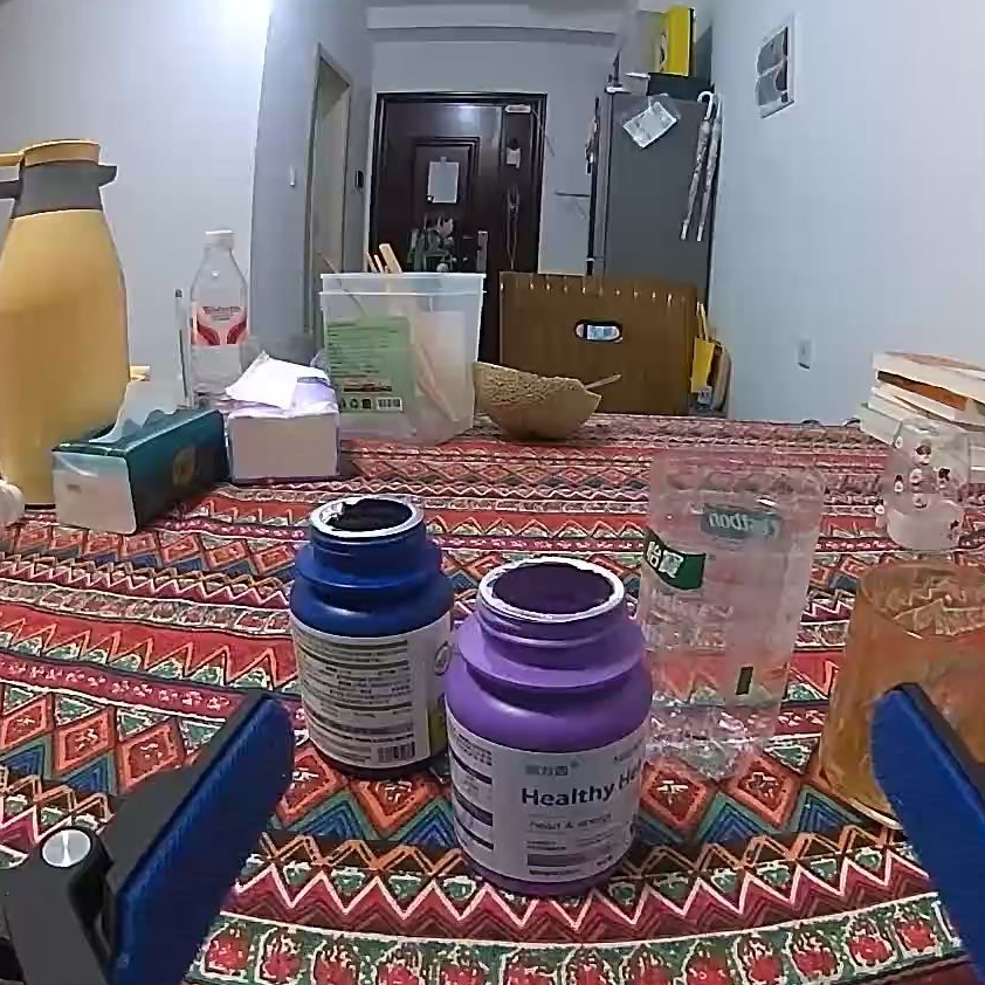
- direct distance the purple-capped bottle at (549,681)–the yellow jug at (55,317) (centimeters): 53.5
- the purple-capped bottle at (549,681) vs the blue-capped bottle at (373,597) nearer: purple-capped bottle
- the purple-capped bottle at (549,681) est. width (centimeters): 5.7
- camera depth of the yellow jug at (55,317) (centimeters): 46.0
